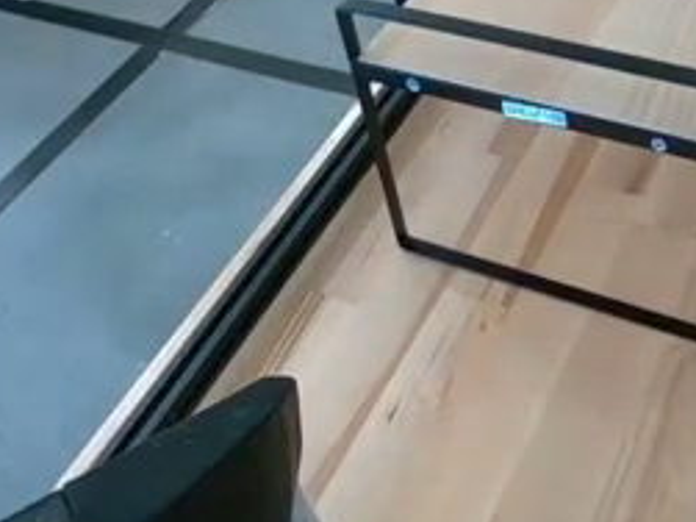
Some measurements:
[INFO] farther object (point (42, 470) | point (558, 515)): point (42, 470)
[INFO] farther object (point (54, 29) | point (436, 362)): point (54, 29)
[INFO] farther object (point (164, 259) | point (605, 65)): point (164, 259)
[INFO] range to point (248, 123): 208 cm
